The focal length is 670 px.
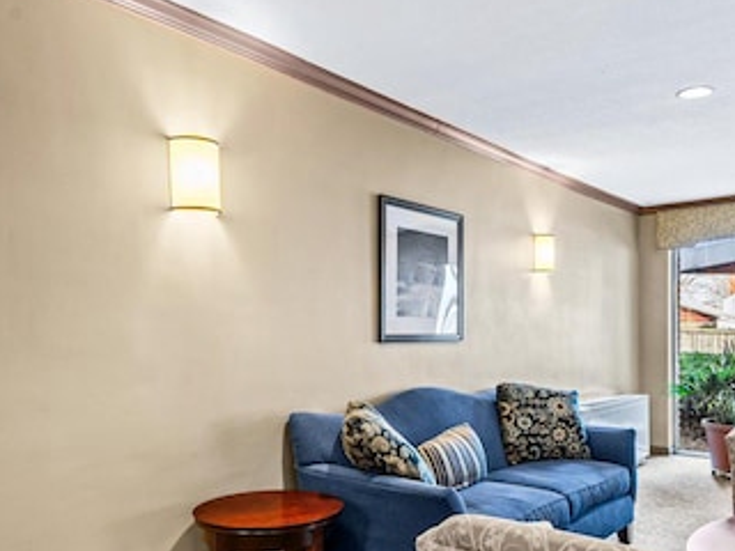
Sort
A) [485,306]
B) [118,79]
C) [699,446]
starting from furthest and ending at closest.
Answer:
[699,446], [485,306], [118,79]

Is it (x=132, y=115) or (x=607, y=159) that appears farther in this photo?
(x=607, y=159)

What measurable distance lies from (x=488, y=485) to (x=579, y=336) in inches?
100

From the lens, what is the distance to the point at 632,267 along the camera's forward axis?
6.15 meters

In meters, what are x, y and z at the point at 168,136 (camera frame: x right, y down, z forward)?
(-0.74, -0.51, 2.69)

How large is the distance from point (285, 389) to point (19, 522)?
1156 mm

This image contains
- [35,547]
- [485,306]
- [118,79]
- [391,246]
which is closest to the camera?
[35,547]

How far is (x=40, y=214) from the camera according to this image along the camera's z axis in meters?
2.32

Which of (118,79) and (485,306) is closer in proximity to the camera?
(118,79)

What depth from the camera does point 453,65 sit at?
3136 millimetres

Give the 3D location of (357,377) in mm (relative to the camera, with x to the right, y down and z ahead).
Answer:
(-42, 519, 3328)

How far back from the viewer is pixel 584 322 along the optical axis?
534 centimetres

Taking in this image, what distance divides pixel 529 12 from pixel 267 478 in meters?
2.16

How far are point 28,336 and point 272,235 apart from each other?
109 centimetres

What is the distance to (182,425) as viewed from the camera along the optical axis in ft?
8.55

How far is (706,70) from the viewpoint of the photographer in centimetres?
307

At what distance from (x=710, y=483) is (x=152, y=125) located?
459 centimetres

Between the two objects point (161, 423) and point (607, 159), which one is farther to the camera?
point (607, 159)

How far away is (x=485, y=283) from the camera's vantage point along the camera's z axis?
4.30 meters

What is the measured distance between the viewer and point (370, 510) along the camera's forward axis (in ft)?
8.42

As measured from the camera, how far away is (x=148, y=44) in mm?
2669

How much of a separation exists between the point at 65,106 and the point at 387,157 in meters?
1.65

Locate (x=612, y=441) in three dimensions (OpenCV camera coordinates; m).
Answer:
(1.40, 0.95, 3.65)
